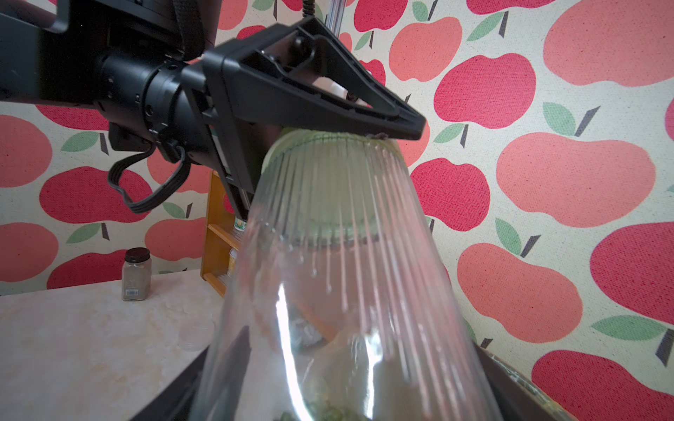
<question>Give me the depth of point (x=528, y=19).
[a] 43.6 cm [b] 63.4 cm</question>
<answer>[a]</answer>
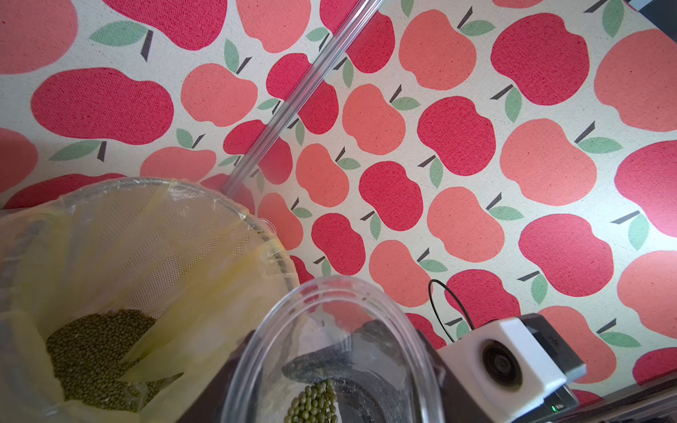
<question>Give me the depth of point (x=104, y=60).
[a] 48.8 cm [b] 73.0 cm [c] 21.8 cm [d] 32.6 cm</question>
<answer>[d]</answer>
